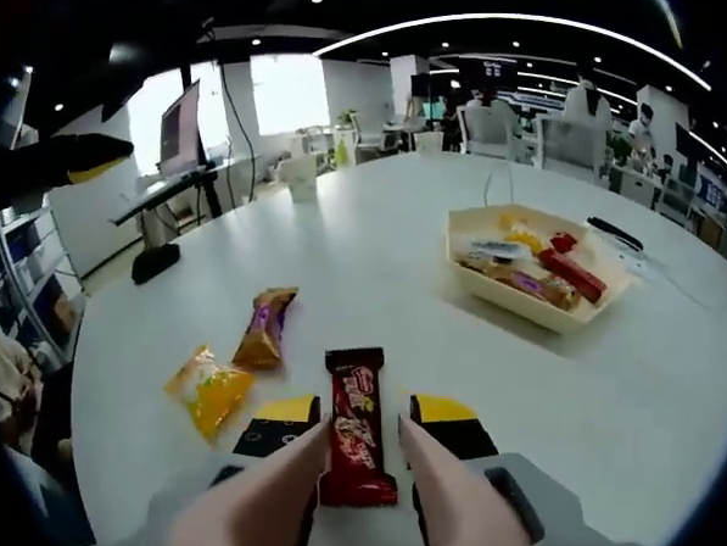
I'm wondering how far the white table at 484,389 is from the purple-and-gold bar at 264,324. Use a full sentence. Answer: A straight line from the purple-and-gold bar at 264,324 to the white table at 484,389 would be 15.1 centimeters long.
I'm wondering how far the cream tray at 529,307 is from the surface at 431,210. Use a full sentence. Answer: A straight line from the surface at 431,210 to the cream tray at 529,307 would be 25.2 centimeters long.
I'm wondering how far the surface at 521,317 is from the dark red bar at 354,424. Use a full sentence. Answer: A straight line from the dark red bar at 354,424 to the surface at 521,317 would be 15.2 centimeters long.
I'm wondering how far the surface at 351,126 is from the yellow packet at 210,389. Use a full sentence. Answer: A straight line from the yellow packet at 210,389 to the surface at 351,126 would be 392.5 centimeters long.
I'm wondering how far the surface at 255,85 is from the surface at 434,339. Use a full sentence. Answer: A straight line from the surface at 434,339 to the surface at 255,85 would be 520.5 centimeters long.
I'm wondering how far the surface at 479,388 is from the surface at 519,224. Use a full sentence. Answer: A straight line from the surface at 519,224 to the surface at 479,388 would be 22.5 centimeters long.
